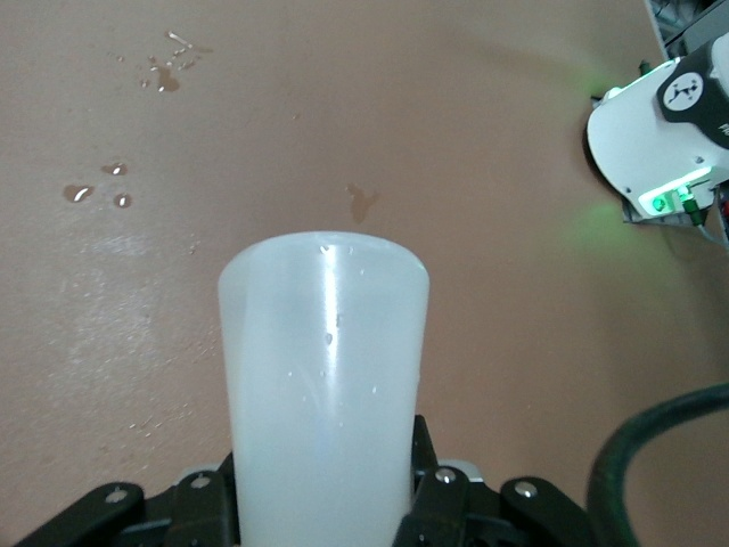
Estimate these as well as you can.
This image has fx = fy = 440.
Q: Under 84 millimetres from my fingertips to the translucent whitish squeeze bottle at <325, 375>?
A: yes
